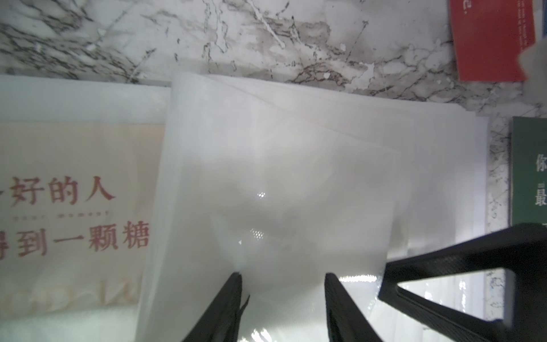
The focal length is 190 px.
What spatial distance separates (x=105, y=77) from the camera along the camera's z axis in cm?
10.4

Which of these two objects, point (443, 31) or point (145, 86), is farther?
point (443, 31)

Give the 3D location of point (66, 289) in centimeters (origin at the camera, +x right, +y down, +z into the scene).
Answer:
(-10.8, 5.4, 9.6)

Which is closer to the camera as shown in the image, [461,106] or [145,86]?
[145,86]

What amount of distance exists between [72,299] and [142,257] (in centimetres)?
3.8

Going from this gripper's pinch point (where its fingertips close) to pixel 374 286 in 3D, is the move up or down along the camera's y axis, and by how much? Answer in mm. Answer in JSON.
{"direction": "down", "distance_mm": 22}

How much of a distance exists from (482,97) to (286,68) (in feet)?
0.550

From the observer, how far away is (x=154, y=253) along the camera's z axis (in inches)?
3.97

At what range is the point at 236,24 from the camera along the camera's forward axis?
118 millimetres

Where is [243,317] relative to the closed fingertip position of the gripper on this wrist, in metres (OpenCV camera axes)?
(-0.021, 0.027, 0.015)

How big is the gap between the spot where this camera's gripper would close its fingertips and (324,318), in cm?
3.4

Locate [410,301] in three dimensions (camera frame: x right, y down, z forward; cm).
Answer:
(7.0, 6.3, 10.2)

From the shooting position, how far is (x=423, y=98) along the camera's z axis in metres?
0.147

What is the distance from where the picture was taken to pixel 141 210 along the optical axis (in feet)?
0.331

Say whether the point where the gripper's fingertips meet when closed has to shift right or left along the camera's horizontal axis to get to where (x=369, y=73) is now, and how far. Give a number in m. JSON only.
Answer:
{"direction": "right", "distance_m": 0.065}

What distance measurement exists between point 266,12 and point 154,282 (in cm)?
16.1

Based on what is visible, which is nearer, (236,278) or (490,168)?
(236,278)

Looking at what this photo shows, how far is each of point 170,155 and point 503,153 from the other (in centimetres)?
26.1

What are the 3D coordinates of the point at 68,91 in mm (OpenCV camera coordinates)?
(-103, -38, 93)

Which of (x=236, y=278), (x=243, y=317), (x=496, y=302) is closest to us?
(x=236, y=278)

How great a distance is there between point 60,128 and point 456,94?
10.23 inches

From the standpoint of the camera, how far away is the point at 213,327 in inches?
2.46

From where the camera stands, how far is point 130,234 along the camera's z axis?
100 millimetres

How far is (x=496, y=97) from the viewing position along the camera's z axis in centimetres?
16.2

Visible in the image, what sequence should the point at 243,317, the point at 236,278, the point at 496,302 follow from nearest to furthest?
the point at 236,278
the point at 243,317
the point at 496,302

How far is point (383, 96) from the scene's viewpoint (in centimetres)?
14.0

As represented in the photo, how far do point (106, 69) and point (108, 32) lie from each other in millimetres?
19
